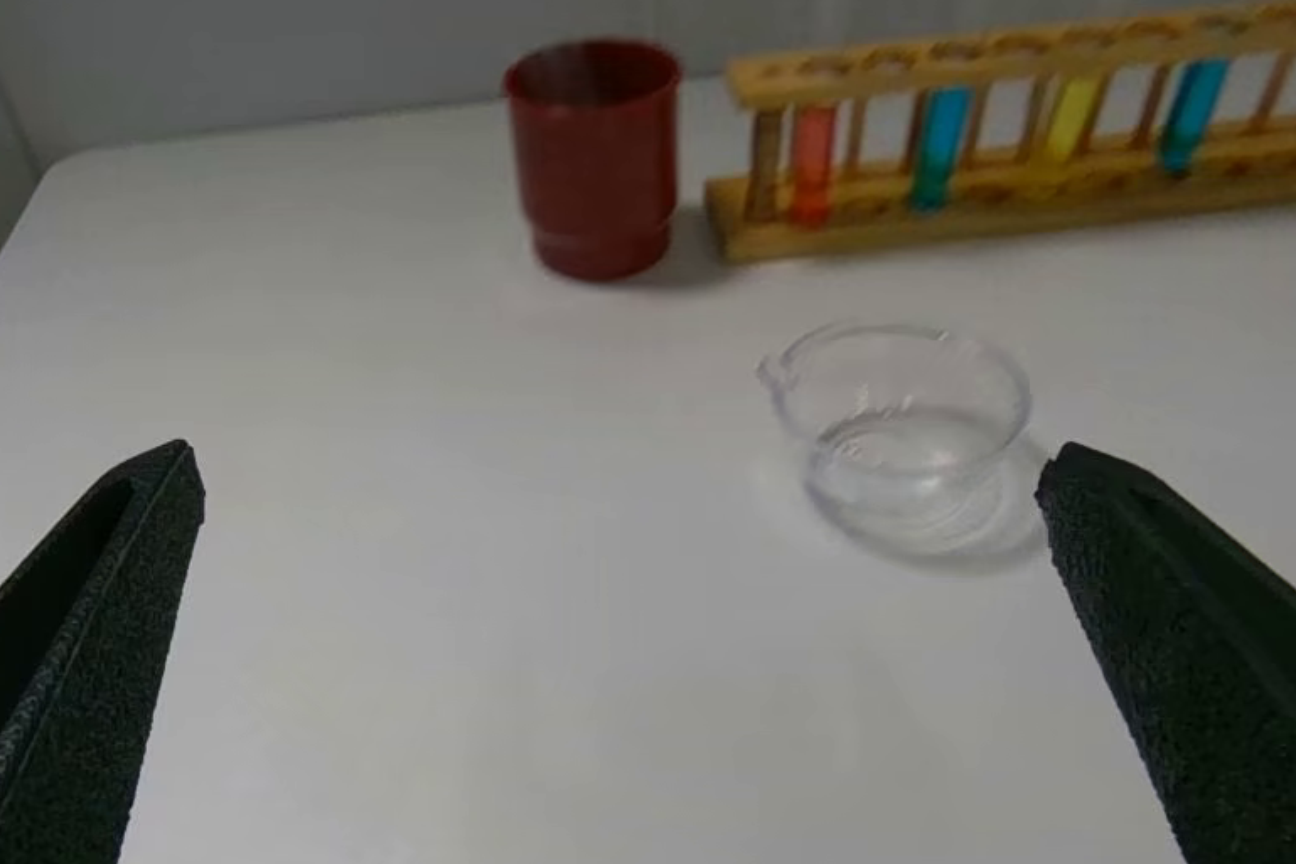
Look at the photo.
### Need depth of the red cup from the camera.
473 millimetres

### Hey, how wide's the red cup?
72 millimetres

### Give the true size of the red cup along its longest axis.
114 millimetres

